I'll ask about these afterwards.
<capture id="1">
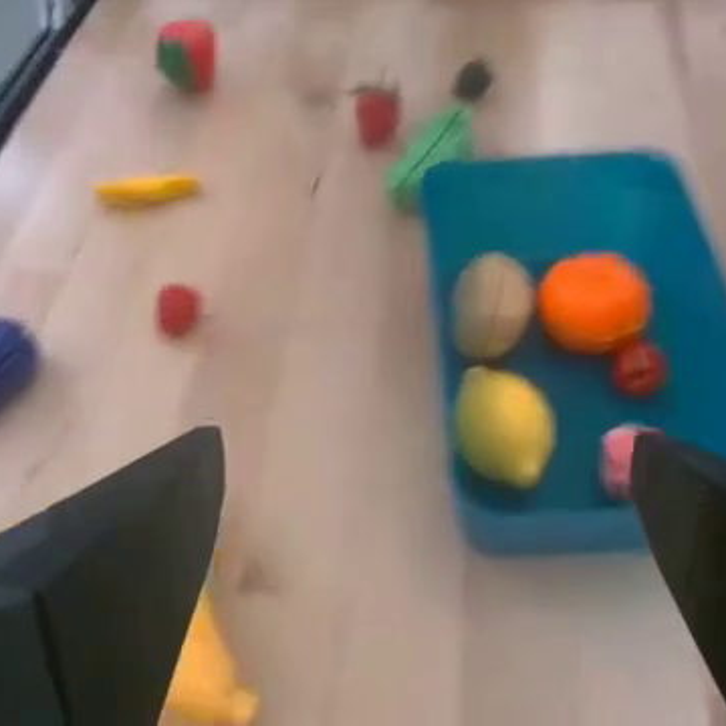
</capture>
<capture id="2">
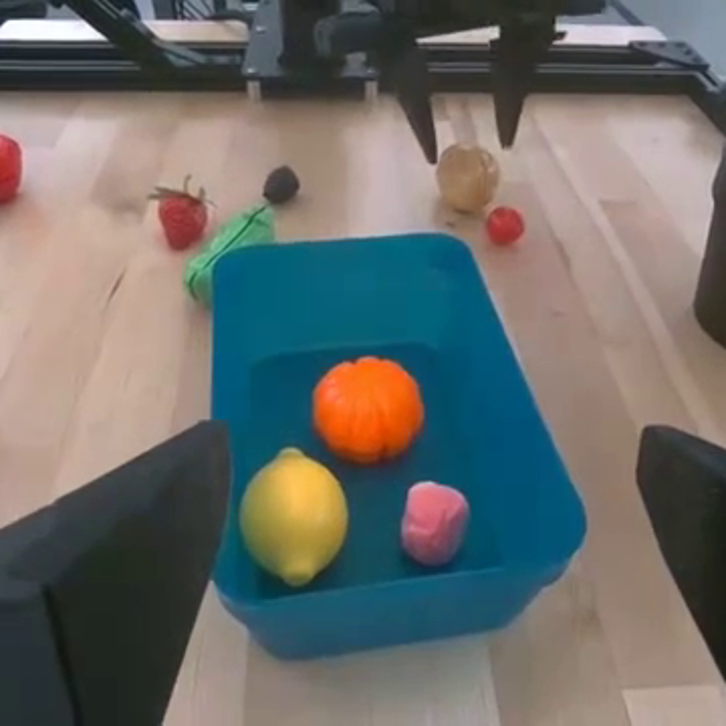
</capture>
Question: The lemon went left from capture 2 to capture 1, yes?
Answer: no

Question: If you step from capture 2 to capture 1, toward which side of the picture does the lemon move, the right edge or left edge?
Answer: right edge

